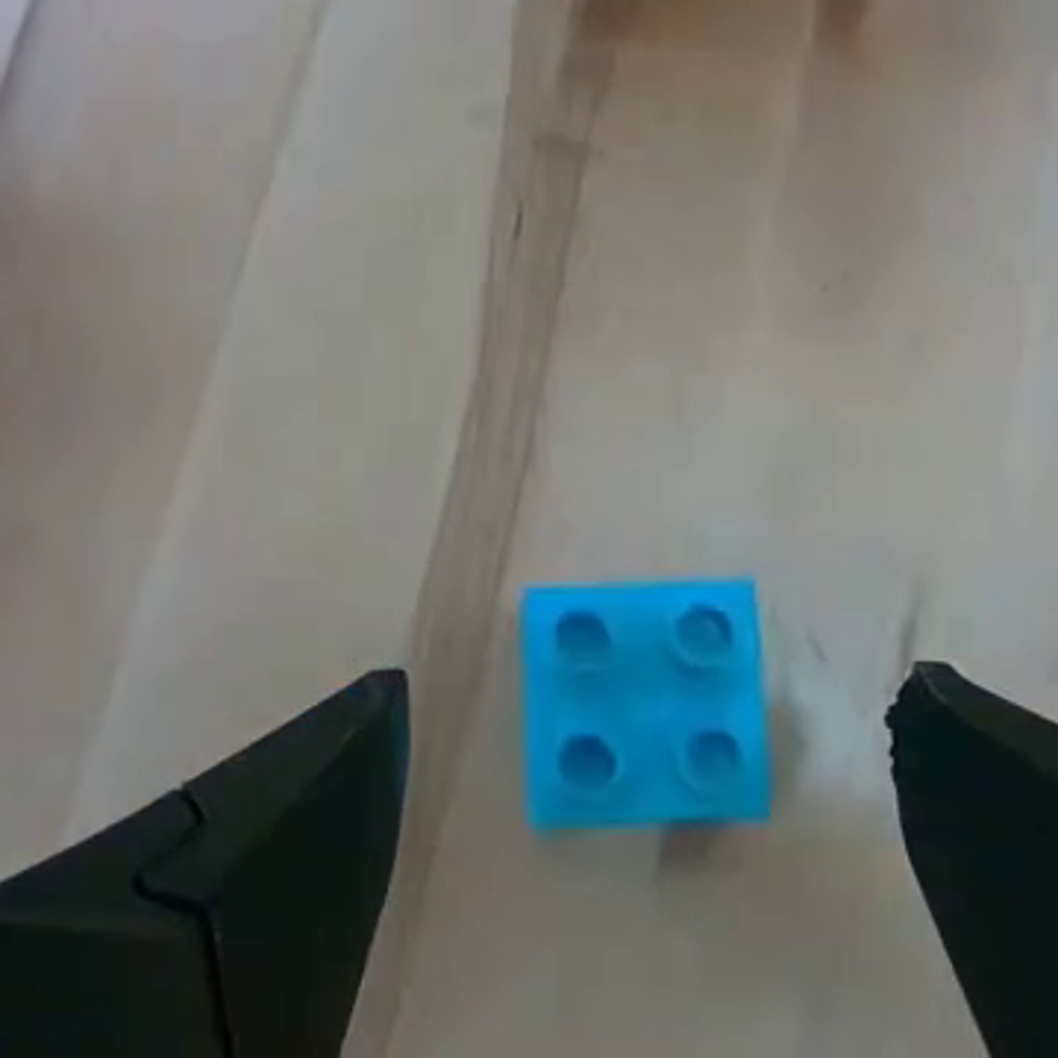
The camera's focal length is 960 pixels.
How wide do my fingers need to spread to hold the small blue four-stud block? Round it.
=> 0.03 m
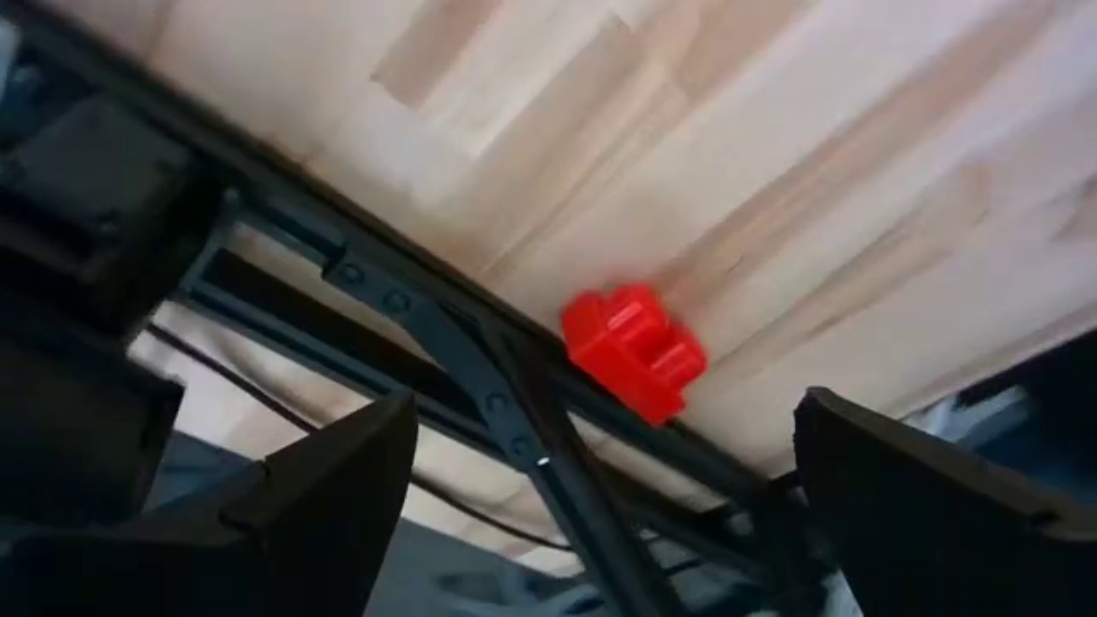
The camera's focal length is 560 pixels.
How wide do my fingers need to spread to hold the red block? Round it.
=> 0.04 m
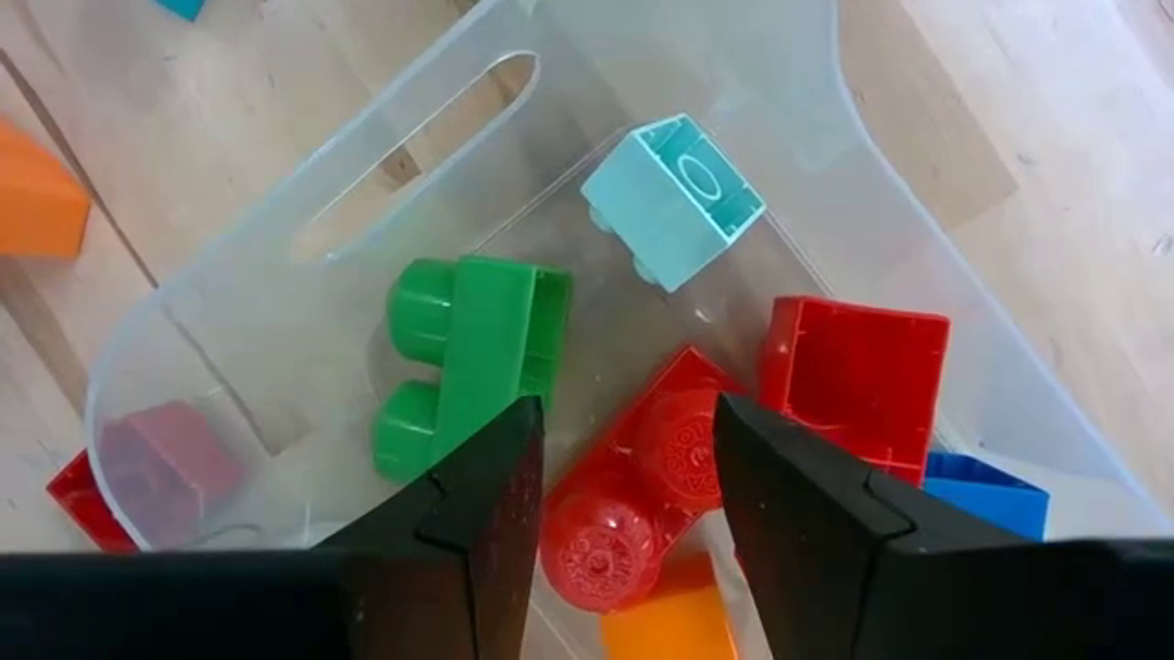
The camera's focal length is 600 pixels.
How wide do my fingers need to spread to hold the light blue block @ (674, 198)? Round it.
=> 0.03 m
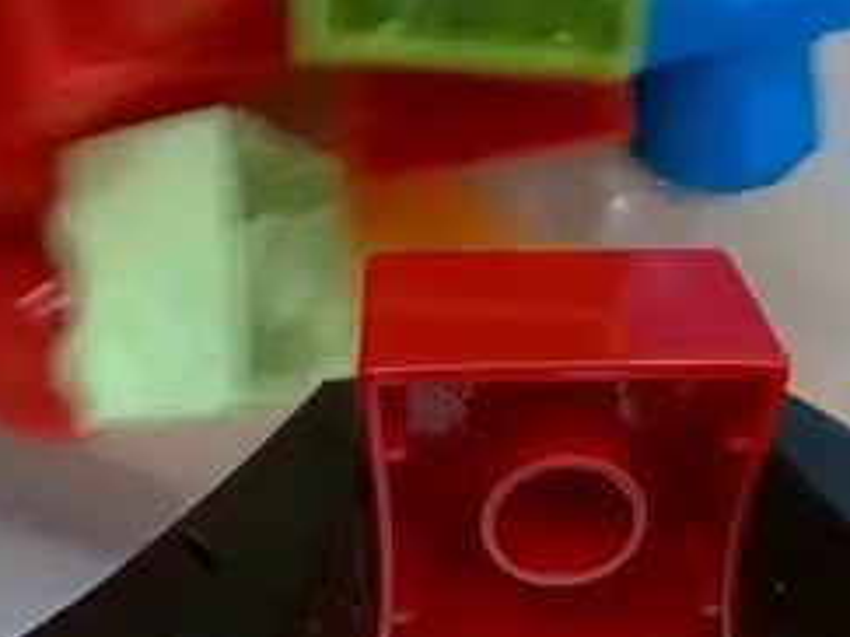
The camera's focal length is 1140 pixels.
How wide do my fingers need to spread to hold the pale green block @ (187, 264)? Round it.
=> 0.03 m
